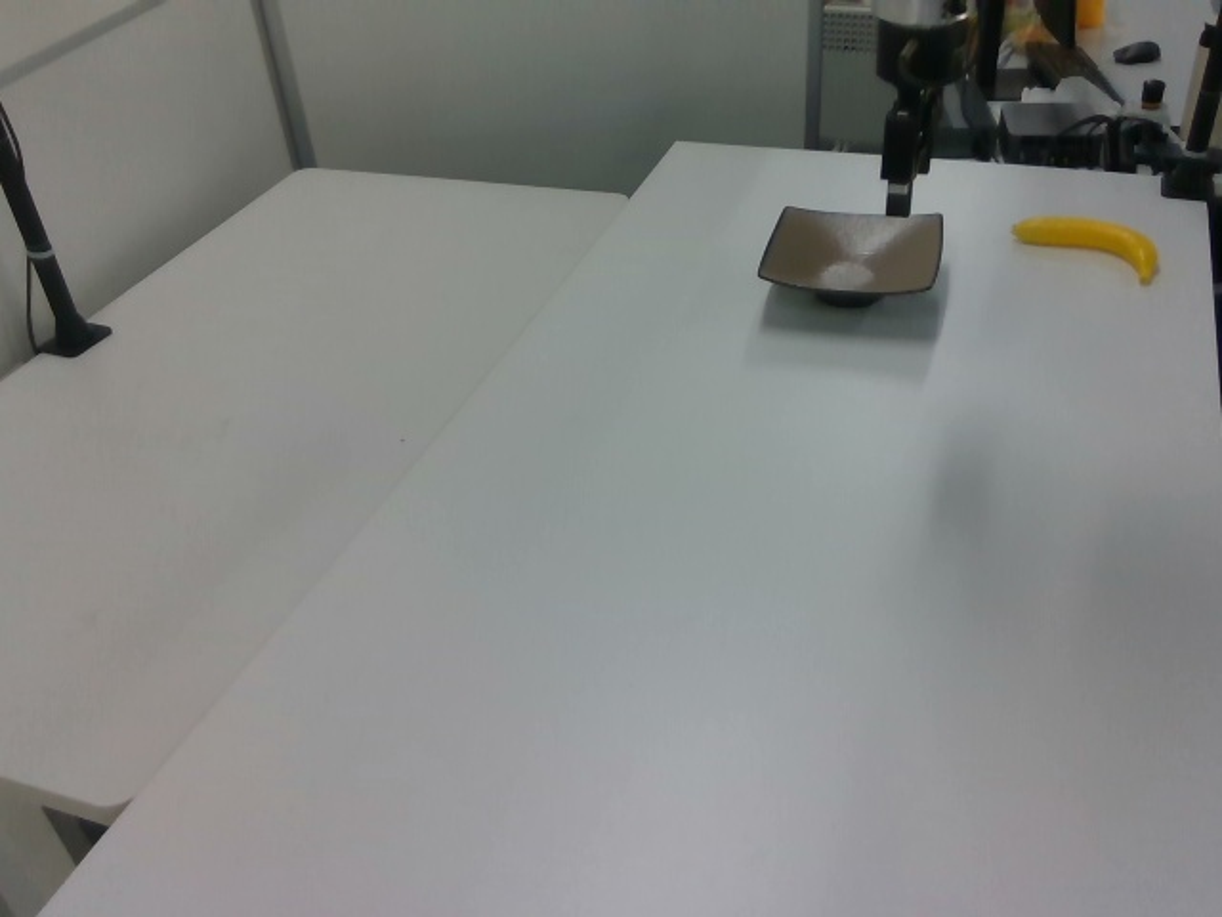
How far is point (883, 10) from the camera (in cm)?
97.7
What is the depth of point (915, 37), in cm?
100.8
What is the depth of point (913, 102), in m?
1.008
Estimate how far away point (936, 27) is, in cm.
97.4
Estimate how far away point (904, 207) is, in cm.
105.2
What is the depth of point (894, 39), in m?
0.987
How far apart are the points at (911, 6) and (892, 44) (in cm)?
4.1
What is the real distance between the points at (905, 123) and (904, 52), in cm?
5.9
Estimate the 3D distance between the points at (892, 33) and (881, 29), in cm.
1.5
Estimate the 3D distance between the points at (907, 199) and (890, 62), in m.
0.122
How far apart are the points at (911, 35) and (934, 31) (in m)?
0.020
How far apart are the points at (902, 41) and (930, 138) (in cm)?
14.5
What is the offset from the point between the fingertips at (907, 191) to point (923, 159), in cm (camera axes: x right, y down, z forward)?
2.0, -3.6, 2.0
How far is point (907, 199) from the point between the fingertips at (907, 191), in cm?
5.3
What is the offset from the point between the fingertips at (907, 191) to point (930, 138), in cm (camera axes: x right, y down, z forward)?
2.3, -5.2, 0.5
